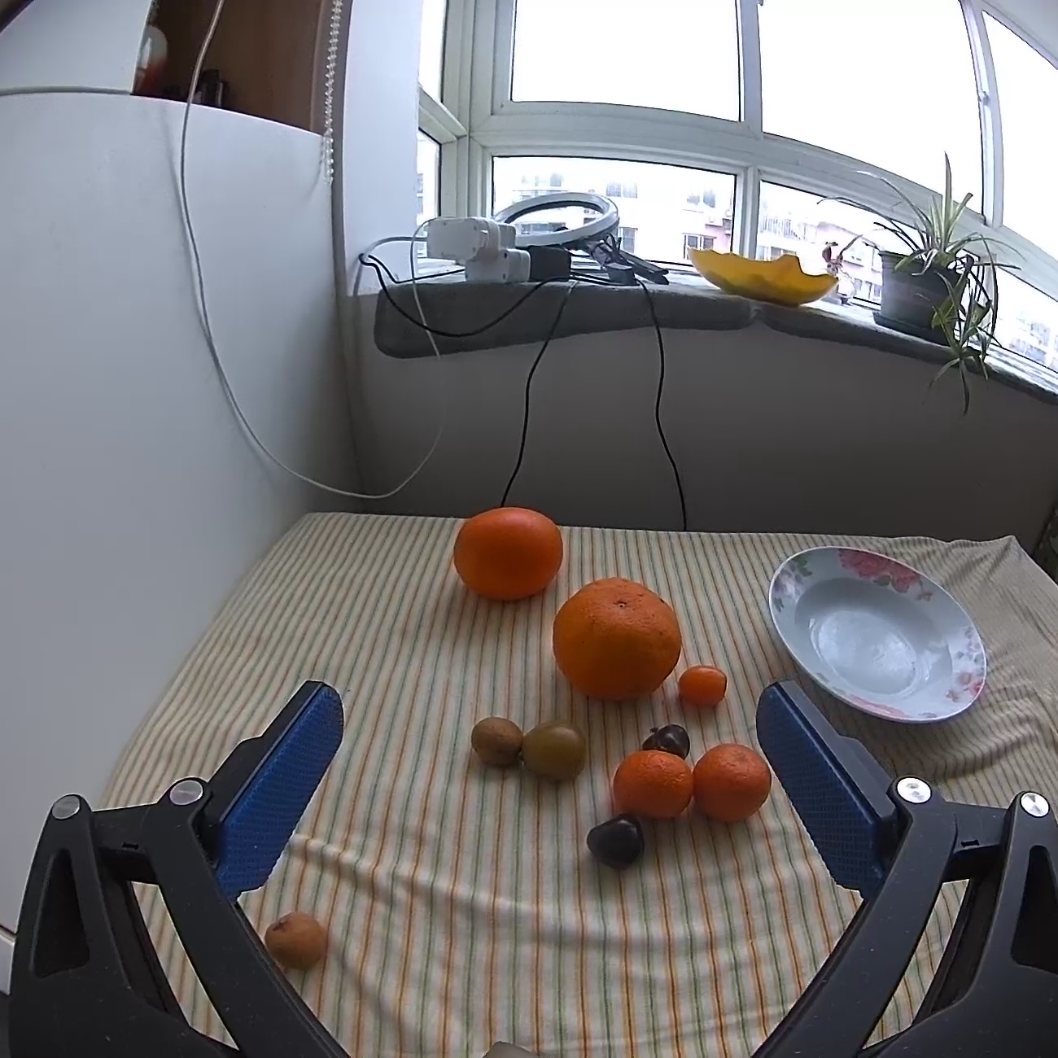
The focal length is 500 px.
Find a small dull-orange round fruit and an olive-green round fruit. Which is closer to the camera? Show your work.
Small dull-orange round fruit: at (508, 553), depth ≈ 33.0 cm
Olive-green round fruit: at (553, 747), depth ≈ 22.7 cm
Comparison: 22.7 < 33.0
Closer to the camera: olive-green round fruit
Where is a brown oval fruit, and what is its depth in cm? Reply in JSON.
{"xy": [304, 938], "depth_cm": 13.8}
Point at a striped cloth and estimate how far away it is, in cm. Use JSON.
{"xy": [471, 916], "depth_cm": 16.7}
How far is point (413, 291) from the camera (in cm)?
49.1
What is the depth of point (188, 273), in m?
0.251
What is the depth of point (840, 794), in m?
0.066
